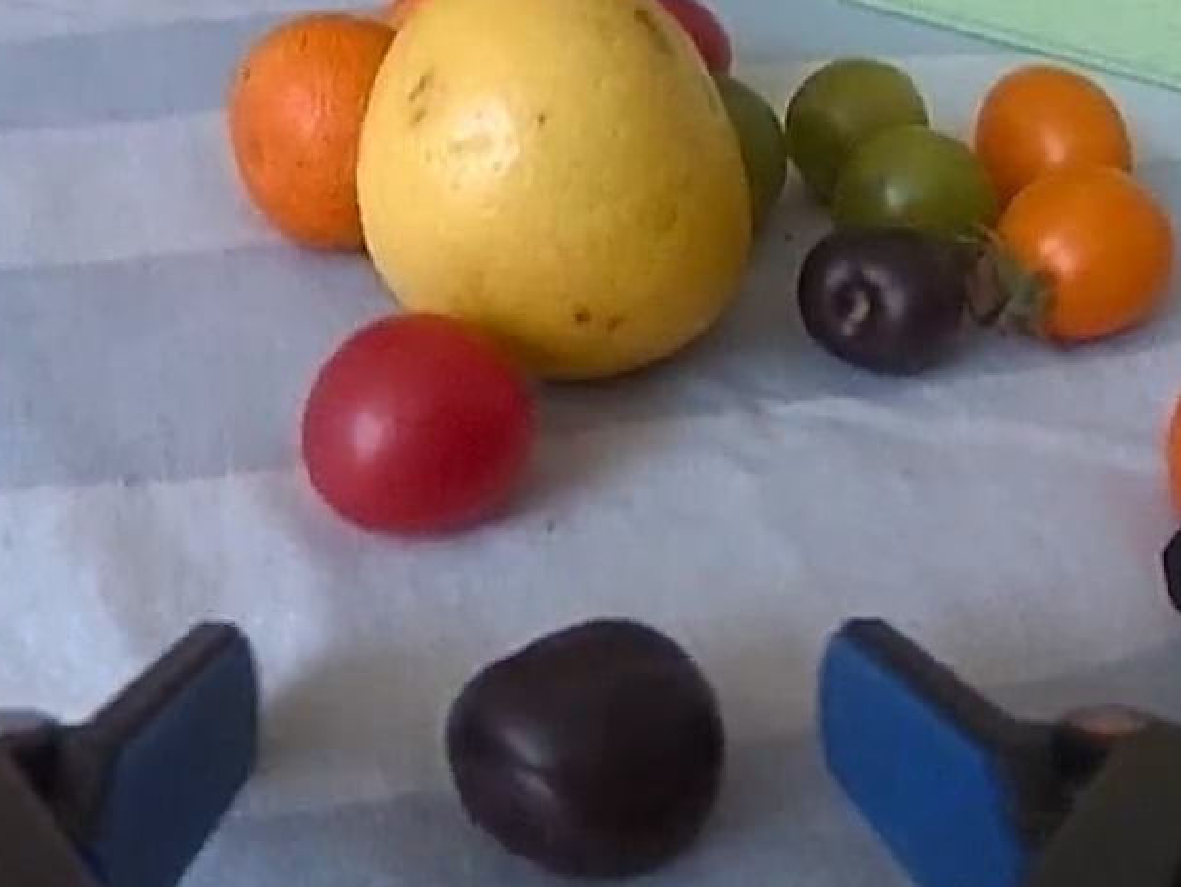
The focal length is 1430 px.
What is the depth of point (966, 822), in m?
0.11
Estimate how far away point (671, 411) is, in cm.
21.5
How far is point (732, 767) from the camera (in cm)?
16.0
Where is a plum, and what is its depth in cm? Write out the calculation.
Location: (583, 771)
Edge pixels: (458, 800), (721, 713)
Span in pixels = √((721 − 458)² + (800 − 713)²) = 277 px
True span ≈ 2.9 cm
Depth = focal length × true span ÷ span in pixels = 1430 × 2.9 ÷ 277 = 15.0 cm
